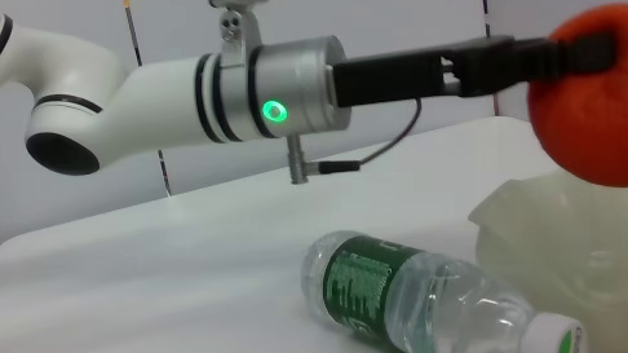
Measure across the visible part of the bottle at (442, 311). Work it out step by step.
Real size ≈ 17.9 cm
Edges: (302, 271), (585, 352)
Apparent size = √((585 − 302)² + (352 − 271)²) = 294 px
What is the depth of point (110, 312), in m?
0.61
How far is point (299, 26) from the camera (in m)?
0.89
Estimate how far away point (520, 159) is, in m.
0.78
